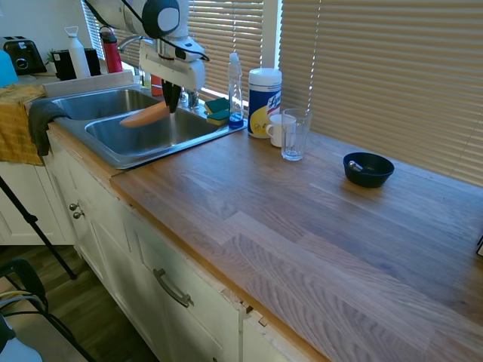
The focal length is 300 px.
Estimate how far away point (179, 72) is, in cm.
73.4
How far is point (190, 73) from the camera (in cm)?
71.8
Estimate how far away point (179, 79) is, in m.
0.746
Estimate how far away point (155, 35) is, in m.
0.608
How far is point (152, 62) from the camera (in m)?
0.765
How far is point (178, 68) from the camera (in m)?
0.732
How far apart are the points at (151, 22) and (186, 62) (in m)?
0.131
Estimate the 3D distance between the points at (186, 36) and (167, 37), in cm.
4.3
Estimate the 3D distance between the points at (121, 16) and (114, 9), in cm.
2.0
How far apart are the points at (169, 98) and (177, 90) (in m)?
0.034
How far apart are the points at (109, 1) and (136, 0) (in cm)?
6.8
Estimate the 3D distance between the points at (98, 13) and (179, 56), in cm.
18.0
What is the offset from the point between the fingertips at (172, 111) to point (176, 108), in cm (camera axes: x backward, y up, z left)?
0.4, 0.6, -1.2
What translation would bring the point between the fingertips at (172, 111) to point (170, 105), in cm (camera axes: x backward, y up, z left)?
2.6, 1.1, -0.2
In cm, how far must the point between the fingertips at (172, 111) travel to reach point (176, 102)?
3.3
